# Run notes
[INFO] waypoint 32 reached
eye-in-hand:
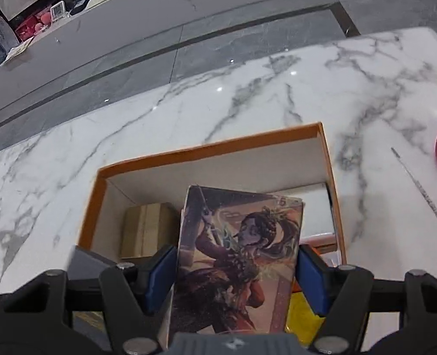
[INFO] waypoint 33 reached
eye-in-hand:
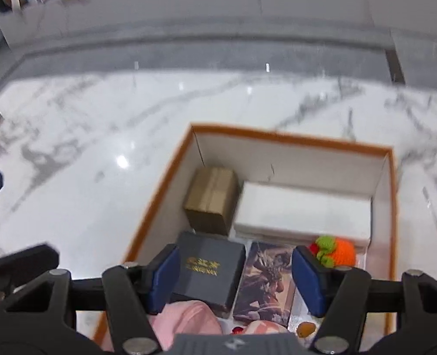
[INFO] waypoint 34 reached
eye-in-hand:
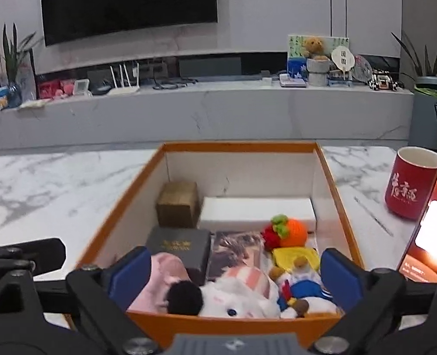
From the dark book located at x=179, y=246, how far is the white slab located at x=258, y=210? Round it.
approx. 12 cm
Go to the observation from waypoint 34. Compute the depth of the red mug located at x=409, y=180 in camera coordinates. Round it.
approx. 41 cm
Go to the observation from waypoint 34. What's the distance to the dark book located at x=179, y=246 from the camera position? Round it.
approx. 37 cm
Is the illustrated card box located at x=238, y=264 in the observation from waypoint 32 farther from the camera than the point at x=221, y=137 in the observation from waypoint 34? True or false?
false
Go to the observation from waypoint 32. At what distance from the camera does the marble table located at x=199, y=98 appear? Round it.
approx. 50 cm
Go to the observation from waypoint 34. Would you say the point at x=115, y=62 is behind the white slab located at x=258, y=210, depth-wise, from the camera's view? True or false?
true
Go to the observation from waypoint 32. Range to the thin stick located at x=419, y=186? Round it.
approx. 29 cm
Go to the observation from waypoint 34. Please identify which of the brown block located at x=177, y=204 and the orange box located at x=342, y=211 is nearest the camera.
the orange box
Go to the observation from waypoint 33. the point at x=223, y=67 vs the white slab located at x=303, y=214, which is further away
the point at x=223, y=67
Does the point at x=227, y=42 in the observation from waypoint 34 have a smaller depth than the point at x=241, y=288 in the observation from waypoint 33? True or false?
false
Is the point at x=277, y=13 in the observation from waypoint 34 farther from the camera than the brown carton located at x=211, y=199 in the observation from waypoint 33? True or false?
true
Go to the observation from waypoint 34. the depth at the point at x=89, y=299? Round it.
approx. 8 cm
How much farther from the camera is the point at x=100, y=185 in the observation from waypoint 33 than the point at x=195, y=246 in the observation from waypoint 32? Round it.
34 cm
